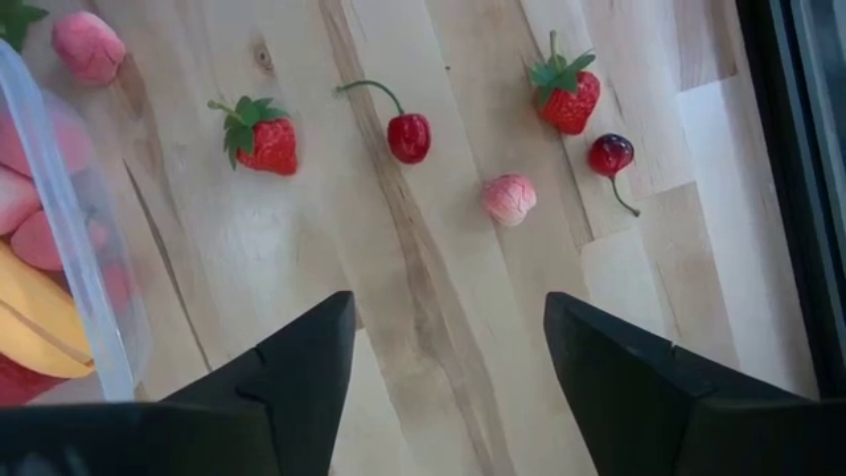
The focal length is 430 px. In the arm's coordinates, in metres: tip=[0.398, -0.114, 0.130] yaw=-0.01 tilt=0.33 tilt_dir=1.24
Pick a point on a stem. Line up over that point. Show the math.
Stem: pixel (365, 81)
Going straight down, the gripper lands at: (413, 258)
Offset right in the image ≈ -0.027 m
Offset up in the image ≈ 0.095 m
Image right, in the arm's axes = (cos(yaw), sin(yaw)) = (cos(-0.01), sin(-0.01)) = (1.000, -0.010)
Image up, in the arm's axes = (-sin(yaw), cos(yaw)) = (0.010, 1.000)
Move = offset right * image right + offset up * image up = -0.027 * (1.000, -0.010) + 0.095 * (0.010, 1.000) = (-0.026, 0.095) m
New position = tip + move = (0.398, -0.114) + (-0.026, 0.095) = (0.372, -0.019) m
Distance to move = sqrt((-0.026)^2 + 0.095^2) = 0.098 m
Already lined up (within 0.02 m)? 0.098 >= 0.02, so no
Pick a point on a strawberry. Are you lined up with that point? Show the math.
Strawberry: pixel (259, 140)
Going straight down, the gripper lands at: (413, 258)
Offset right in the image ≈ -0.075 m
Offset up in the image ≈ 0.058 m
Image right, in the arm's axes = (cos(yaw), sin(yaw)) = (cos(-0.01), sin(-0.01)) = (1.000, -0.010)
Image up, in the arm's axes = (-sin(yaw), cos(yaw)) = (0.010, 1.000)
Move = offset right * image right + offset up * image up = -0.075 * (1.000, -0.010) + 0.058 * (0.010, 1.000) = (-0.074, 0.059) m
New position = tip + move = (0.398, -0.114) + (-0.074, 0.059) = (0.324, -0.055) m
Distance to move = sqrt((-0.074)^2 + 0.059^2) = 0.095 m
Lined up (within 0.02 m)? 0.095 >= 0.02, so no
